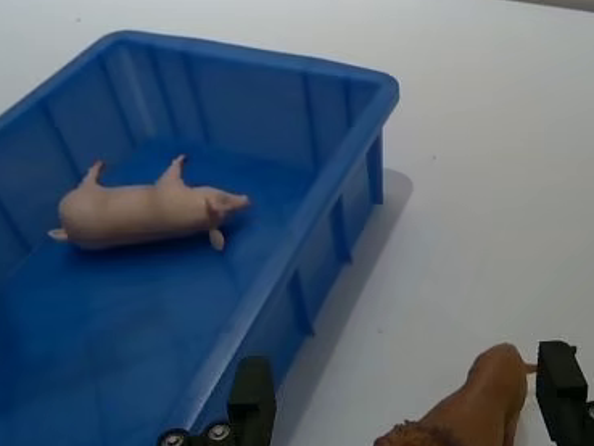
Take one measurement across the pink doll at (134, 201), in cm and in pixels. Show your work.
Physical size ≈ 9.3 cm
Opposite edges: (60, 201), (249, 203)
Size in the image = √((249 - 60)² + (203 - 201)²) = 189 px
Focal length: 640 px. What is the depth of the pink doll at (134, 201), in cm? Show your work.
Distance = focal length × physical size / size in the image = 640 × 9.3 / 189 = 31.5 cm
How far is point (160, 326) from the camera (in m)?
0.302
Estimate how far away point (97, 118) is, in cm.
35.9
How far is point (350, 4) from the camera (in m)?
0.534
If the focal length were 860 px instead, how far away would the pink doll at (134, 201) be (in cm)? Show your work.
Distance = focal length × physical size / size in the image = 860 × 9.3 / 189 = 42.3 cm
